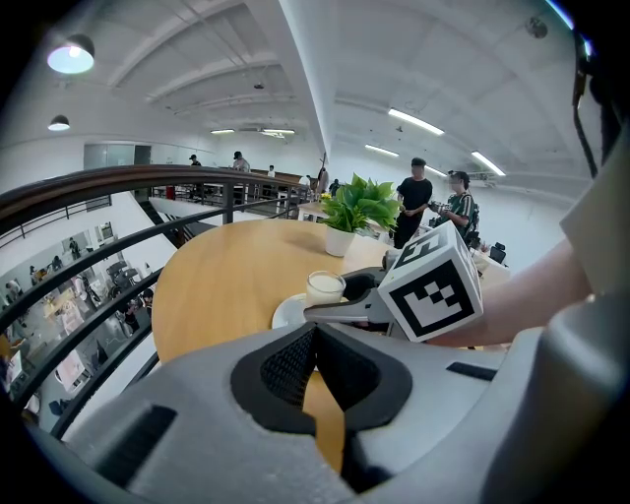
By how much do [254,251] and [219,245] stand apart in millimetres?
112

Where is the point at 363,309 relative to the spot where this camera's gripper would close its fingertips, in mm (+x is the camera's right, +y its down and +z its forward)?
(42, 8, 35)

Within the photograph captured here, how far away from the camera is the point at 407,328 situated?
0.10 m

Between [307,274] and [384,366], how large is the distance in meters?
0.33

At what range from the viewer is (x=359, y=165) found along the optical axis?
16.178 ft

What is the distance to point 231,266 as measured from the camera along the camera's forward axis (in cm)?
32.8

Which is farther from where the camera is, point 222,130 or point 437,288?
point 222,130

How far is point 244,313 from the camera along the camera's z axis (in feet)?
0.73

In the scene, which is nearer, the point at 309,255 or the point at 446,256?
the point at 446,256

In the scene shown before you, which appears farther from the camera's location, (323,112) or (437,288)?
(323,112)

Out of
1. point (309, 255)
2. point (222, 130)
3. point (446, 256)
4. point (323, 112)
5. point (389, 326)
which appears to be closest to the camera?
point (446, 256)

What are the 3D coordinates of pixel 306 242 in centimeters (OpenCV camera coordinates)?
(-3.5, -3.3, 58.1)

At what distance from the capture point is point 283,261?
40.9cm

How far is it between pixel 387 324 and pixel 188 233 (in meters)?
4.84

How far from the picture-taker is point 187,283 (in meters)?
0.23

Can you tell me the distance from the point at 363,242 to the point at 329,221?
350 mm

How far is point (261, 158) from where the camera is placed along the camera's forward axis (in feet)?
16.57

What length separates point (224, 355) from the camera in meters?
0.06

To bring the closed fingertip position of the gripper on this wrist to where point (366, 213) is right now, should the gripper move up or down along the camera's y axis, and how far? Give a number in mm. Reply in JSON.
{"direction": "up", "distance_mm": 168}

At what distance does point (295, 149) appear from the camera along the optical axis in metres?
4.89

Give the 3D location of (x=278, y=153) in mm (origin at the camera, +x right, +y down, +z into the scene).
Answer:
(-1424, -3732, 4960)

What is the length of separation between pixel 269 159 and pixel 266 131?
3.522ft

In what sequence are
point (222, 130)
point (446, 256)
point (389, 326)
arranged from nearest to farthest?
point (446, 256), point (389, 326), point (222, 130)

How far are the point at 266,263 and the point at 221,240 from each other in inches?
7.56

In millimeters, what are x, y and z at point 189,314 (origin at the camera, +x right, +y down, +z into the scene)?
(-199, 100, 182)

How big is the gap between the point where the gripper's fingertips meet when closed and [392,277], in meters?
0.06

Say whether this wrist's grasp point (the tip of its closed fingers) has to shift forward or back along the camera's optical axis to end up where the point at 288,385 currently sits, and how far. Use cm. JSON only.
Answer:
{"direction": "back", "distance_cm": 4.2}
